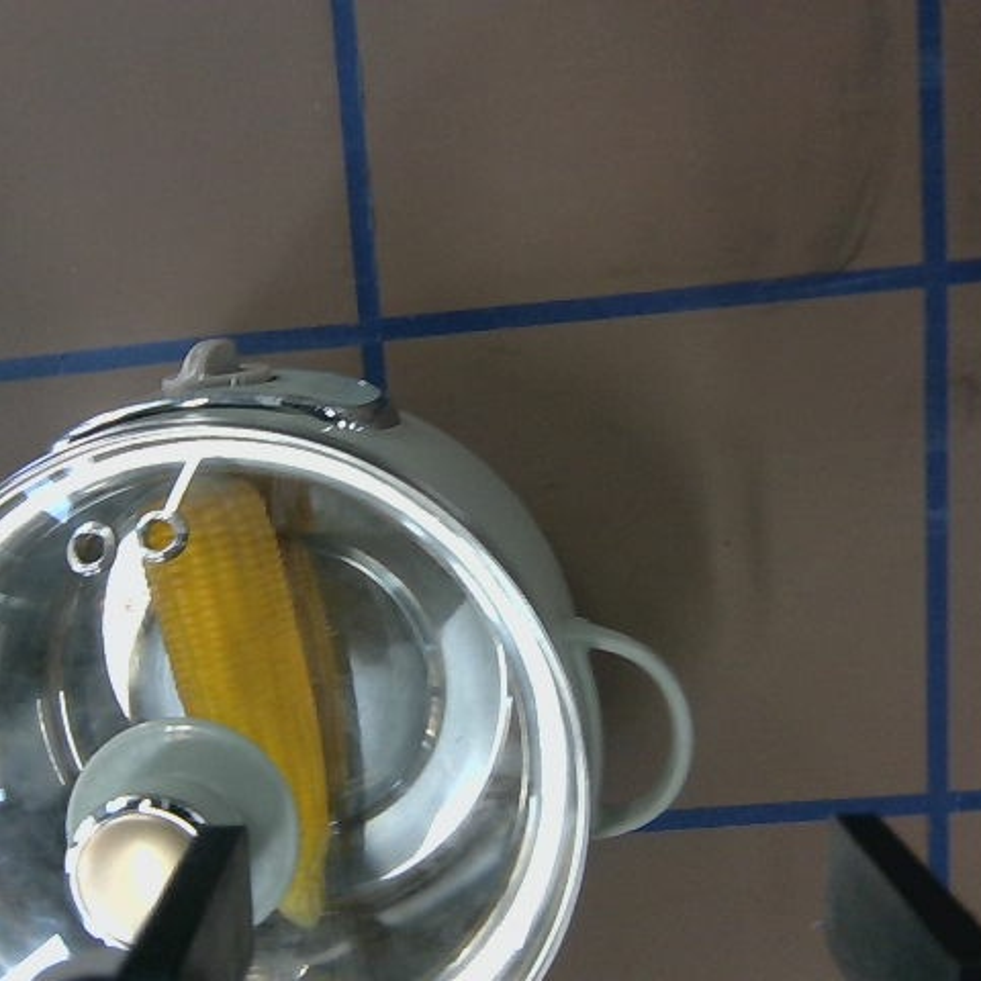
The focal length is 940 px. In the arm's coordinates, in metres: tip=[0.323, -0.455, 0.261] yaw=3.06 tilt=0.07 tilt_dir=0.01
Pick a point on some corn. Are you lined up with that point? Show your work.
Corn: pixel (221, 597)
Spot straight below the gripper: (530, 633)
Error right in the image ≈ -0.108 m
Error up in the image ≈ 0.005 m
Image right, in the arm's axes = (cos(yaw), sin(yaw)) = (cos(3.06), sin(3.06)) = (-0.997, 0.082)
Image up, in the arm's axes = (-sin(yaw), cos(yaw)) = (-0.082, -0.997)
Move = error right × image right + error up × image up = -0.108 × (-0.997, 0.082) + 0.005 × (-0.082, -0.997) = (0.107, -0.014) m
Target = tip + move = (0.323, -0.455) + (0.107, -0.014) = (0.430, -0.469) m
Length of the move = √(0.107² + (-0.014)²) = 0.108 m
Lined up (within 0.02 m)? 0.108 ≥ 0.02, so no
